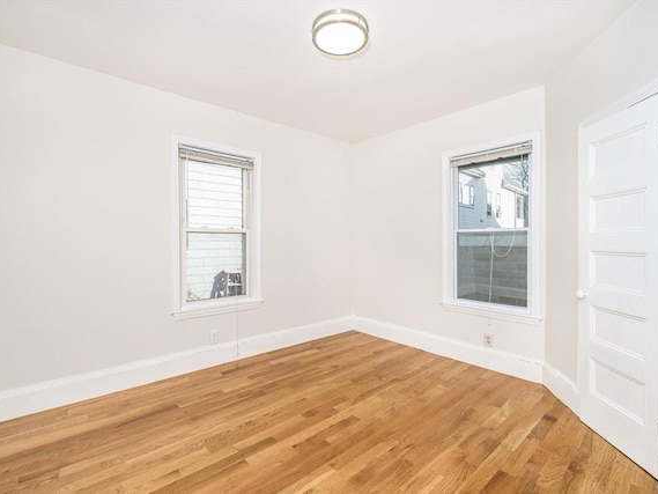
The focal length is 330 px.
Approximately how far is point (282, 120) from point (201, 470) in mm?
3445

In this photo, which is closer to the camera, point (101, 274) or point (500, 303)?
point (101, 274)

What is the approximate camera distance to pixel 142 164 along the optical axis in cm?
301

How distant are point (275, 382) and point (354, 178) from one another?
296cm

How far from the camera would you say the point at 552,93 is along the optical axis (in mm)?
2811

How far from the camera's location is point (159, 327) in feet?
10.2

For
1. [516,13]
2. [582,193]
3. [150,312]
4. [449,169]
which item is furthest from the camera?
[449,169]

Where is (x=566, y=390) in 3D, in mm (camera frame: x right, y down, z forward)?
(1864, 1129, 2565)

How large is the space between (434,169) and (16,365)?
4183 millimetres

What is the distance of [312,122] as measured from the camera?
3941 millimetres

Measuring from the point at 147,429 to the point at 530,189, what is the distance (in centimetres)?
372

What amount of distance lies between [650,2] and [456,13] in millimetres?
1031

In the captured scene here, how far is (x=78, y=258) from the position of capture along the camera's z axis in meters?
2.70

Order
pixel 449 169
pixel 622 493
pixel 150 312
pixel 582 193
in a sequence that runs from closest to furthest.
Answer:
pixel 622 493, pixel 582 193, pixel 150 312, pixel 449 169

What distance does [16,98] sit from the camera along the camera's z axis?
246 cm

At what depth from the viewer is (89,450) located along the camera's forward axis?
2070 mm

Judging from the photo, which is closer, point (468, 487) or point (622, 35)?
point (468, 487)

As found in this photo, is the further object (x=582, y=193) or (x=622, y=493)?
(x=582, y=193)

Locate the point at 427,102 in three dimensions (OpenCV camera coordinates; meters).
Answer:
(1.00, -1.47, 3.33)

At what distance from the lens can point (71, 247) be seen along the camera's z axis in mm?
2672

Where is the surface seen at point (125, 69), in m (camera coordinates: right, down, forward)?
(-1.70, -1.48, 2.75)

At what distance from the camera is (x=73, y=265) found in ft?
8.79

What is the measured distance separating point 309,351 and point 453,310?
67.8 inches
